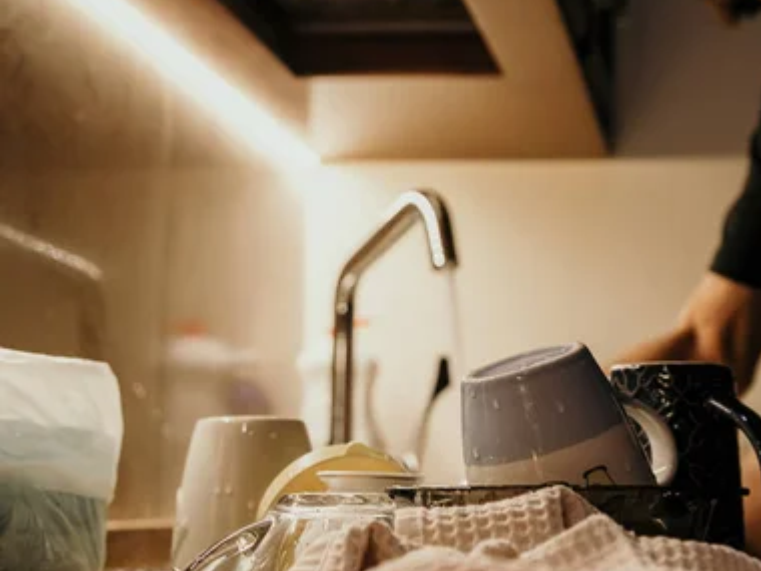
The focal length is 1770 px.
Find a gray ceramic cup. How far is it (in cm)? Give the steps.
Location: (557, 425)
Endpoints: (463, 403), (673, 449)
Size in the image = √((673 − 463)² + (449 − 403)²) = 215 px
True size ≈ 12.3 cm
Distance from the camera = focal length × true size / size in the image = 1770 × 12.3 / 215 = 101.3 cm
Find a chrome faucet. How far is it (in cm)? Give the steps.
Location: (355, 273)
Endpoints: (331, 443), (425, 191)
Size in the image = √((425 − 331)² + (443 − 191)²) = 269 px
True size ≈ 22.0 cm
Distance from the camera = focal length × true size / size in the image = 1770 × 22.0 / 269 = 144.8 cm
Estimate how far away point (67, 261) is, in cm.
137.6
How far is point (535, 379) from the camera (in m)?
1.008
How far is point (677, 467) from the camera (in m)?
1.072
